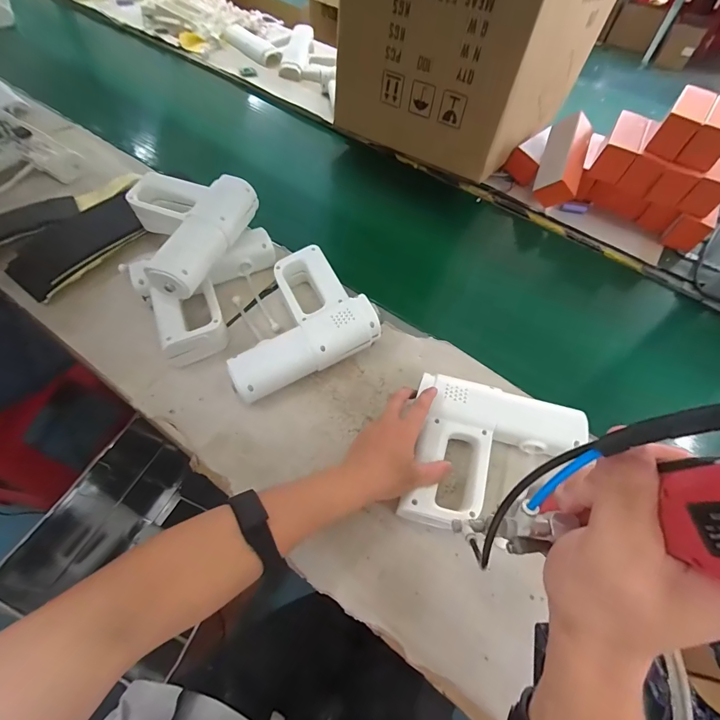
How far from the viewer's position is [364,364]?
545 millimetres

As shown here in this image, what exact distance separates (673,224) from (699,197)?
0.203 ft

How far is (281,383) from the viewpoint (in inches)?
19.70

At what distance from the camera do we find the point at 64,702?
0.23 m

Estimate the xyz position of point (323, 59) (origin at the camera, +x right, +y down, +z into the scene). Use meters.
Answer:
(-0.108, -0.896, 1.105)

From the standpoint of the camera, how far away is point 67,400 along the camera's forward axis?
49.13 inches

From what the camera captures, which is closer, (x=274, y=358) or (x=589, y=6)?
(x=274, y=358)

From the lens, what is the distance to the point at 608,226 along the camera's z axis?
0.78 meters

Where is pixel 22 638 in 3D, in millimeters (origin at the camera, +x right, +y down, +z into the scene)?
(-211, 174, 232)

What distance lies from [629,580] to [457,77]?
773 millimetres

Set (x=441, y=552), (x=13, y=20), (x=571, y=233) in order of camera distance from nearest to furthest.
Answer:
(x=441, y=552), (x=571, y=233), (x=13, y=20)

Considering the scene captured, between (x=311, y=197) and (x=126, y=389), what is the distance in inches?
23.60

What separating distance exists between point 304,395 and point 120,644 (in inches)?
12.28

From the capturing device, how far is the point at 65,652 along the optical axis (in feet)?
0.77

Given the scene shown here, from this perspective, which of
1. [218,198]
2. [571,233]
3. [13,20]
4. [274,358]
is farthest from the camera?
[13,20]

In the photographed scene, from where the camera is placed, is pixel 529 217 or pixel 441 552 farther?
pixel 529 217

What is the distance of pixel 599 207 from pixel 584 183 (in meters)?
0.06

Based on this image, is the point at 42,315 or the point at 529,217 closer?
the point at 42,315

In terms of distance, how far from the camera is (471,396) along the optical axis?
18.30 inches

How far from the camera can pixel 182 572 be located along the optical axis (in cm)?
27.6

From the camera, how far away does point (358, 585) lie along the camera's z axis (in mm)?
406

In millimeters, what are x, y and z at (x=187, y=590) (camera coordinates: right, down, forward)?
(-130, 174, 279)

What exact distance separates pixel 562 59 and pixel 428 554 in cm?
94.9
